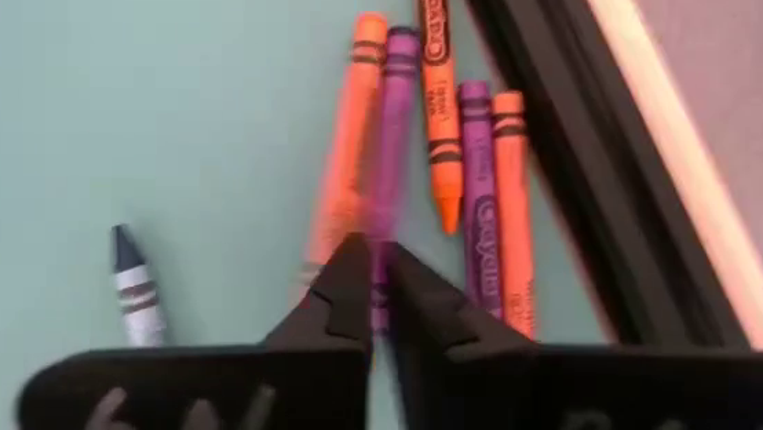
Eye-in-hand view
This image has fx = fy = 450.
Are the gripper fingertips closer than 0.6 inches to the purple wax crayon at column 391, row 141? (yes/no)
No.
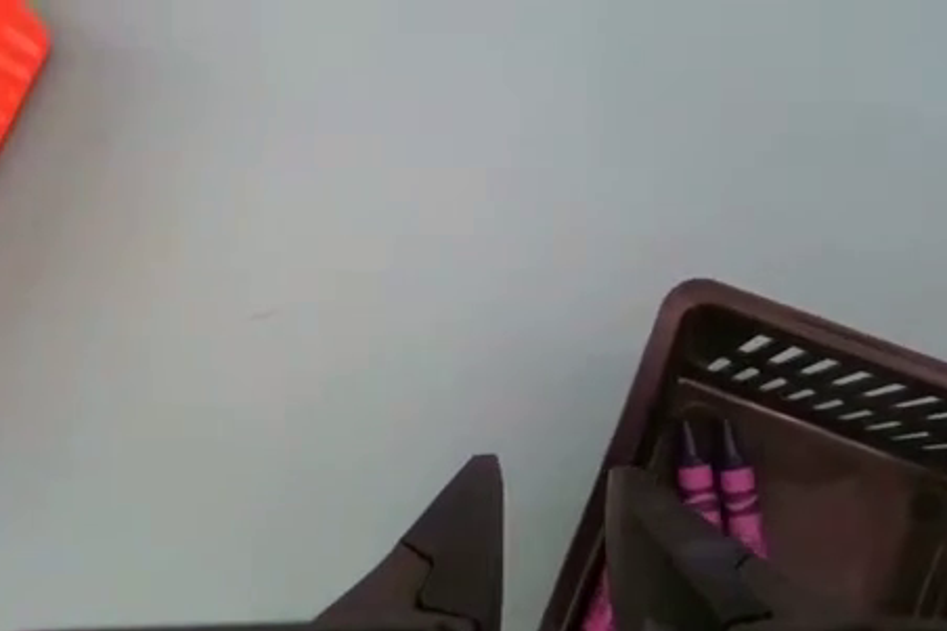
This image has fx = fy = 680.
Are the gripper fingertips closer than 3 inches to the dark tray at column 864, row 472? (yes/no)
No.
